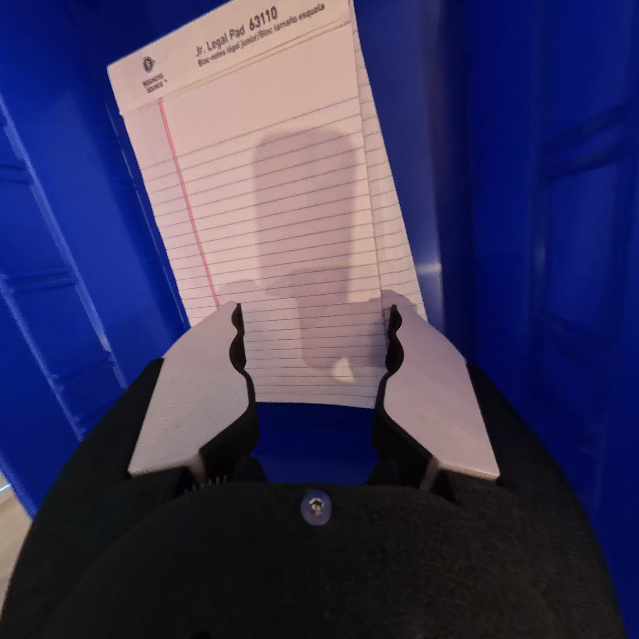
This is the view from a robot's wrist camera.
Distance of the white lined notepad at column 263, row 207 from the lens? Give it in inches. 5.8 inches
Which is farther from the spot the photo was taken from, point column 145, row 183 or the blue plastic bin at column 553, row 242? point column 145, row 183
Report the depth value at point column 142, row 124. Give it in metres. 0.148 metres
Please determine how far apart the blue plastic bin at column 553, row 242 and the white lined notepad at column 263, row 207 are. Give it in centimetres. 12.6 centimetres
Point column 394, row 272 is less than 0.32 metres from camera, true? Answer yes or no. yes
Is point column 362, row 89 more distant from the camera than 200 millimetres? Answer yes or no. no
